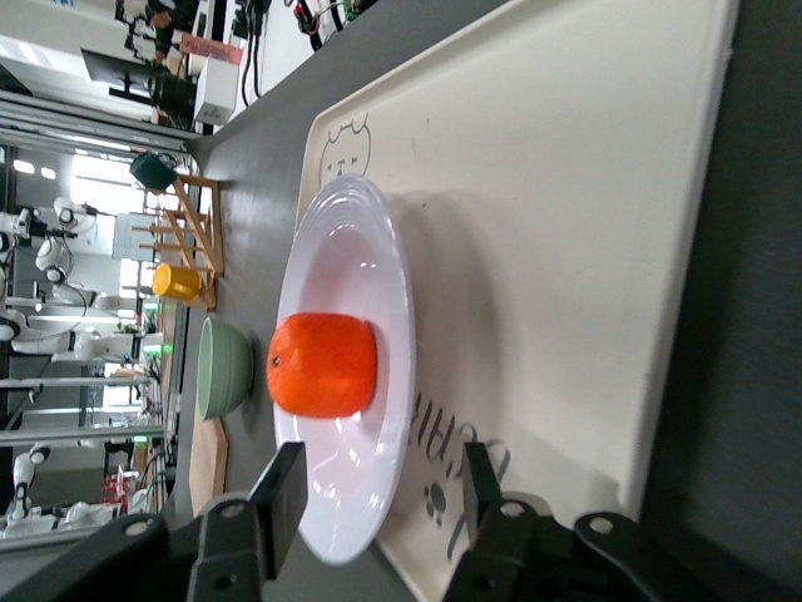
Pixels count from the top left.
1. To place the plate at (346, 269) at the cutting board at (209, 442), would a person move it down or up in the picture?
down
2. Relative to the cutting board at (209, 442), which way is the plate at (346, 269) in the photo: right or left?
right
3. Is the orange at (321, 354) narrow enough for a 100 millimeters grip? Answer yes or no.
yes
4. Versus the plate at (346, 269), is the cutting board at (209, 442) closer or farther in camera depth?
farther
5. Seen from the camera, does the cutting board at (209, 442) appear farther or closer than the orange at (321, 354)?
farther
